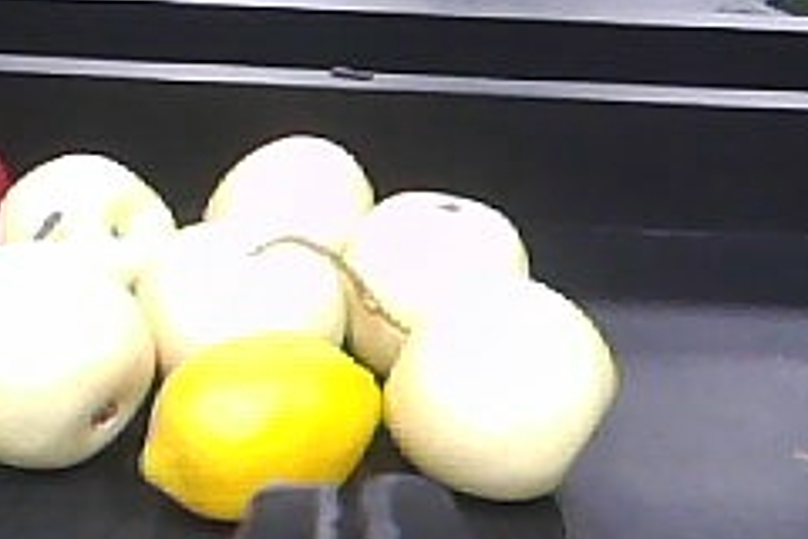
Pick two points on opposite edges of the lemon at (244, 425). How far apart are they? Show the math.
Real size ≈ 8.7 cm
Opposite edges: (141, 463), (371, 379)
Size in pixels = √((371 - 141)² + (463 - 379)²) = 245 px
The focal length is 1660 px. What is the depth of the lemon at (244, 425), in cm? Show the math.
Depth = focal length · real size / size in pixels = 1660 · 8.7 / 245 = 58.9 cm
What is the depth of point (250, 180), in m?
0.715
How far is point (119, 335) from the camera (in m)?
0.606
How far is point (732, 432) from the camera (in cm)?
66.8
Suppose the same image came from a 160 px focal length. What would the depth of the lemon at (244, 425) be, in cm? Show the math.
Depth = focal length · real size / size in pixels = 160 · 8.7 / 245 = 5.7 cm
